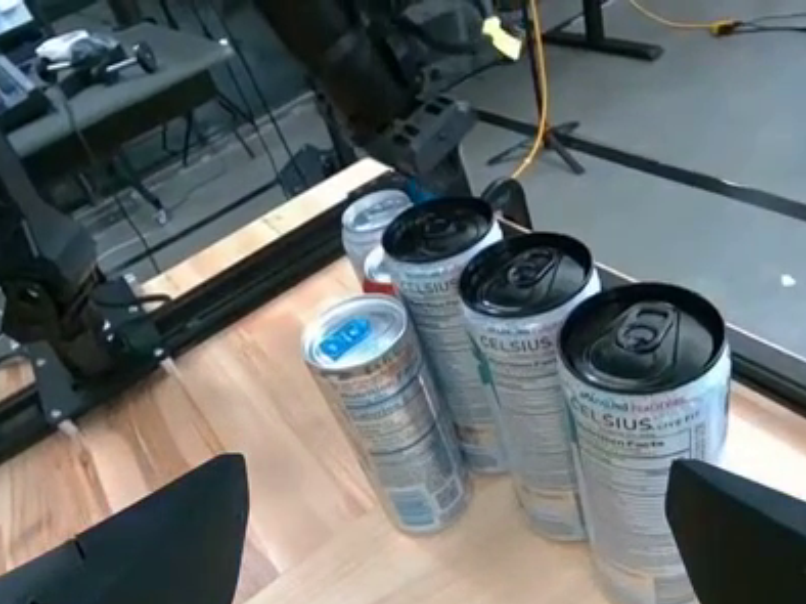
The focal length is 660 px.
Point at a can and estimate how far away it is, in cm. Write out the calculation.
Pixel: (647, 357)
Edge pixels: (575, 452), (721, 452)
Span in the image = 721 - 575 = 146 px
Physical span ≈ 4.9 cm
Depth = focal length * physical span / span in the image = 660 * 4.9 / 146 = 22.2 cm
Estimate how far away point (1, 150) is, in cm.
50.2
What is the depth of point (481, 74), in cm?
328.1
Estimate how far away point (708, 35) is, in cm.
291.9
